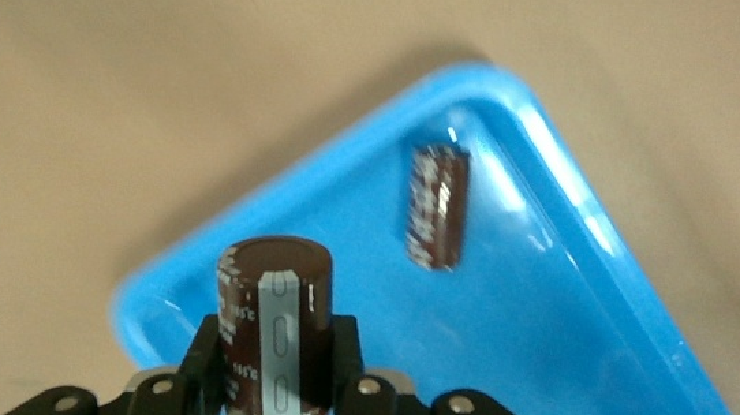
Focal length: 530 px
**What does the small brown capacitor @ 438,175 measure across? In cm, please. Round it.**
3 centimeters

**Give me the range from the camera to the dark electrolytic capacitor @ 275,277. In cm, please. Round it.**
12 centimeters

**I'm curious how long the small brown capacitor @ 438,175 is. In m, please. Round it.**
0.06 meters

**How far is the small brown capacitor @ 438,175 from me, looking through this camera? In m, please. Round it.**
0.26 meters

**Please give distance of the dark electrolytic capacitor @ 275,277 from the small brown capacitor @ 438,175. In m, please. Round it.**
0.16 meters

